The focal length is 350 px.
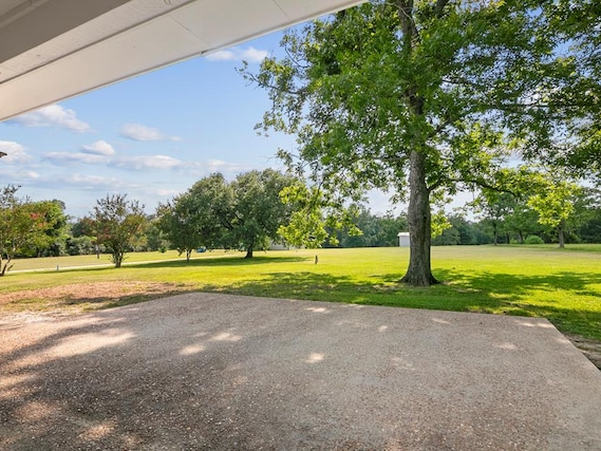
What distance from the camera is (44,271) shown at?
1726cm

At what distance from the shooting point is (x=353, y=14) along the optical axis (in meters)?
8.74

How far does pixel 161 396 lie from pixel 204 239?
20.6 metres

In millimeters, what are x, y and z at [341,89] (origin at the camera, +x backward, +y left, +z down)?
(-7302, -849, -2830)

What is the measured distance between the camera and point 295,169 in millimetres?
11843

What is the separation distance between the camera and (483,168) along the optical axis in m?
10.9

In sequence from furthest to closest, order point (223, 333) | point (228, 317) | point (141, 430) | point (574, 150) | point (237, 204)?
point (237, 204), point (574, 150), point (228, 317), point (223, 333), point (141, 430)

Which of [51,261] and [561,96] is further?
[51,261]

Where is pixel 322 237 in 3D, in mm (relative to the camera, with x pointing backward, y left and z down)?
(-12862, -801, 424)

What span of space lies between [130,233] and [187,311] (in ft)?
50.2

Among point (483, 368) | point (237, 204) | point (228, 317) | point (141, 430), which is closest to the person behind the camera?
point (141, 430)

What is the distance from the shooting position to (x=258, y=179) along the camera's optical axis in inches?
1053

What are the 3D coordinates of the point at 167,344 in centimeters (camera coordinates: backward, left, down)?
(-454, 174, 156)

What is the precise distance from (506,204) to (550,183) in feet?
102

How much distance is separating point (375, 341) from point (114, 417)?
320cm

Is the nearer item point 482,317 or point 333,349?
point 333,349

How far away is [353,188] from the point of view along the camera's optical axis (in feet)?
40.3

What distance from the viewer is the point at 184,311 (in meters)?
6.70

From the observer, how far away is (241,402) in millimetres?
2918

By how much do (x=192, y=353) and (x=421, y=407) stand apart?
265 centimetres

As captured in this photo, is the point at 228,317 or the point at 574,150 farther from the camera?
the point at 574,150

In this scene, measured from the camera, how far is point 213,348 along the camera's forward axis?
174 inches

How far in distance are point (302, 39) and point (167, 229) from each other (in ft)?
51.3
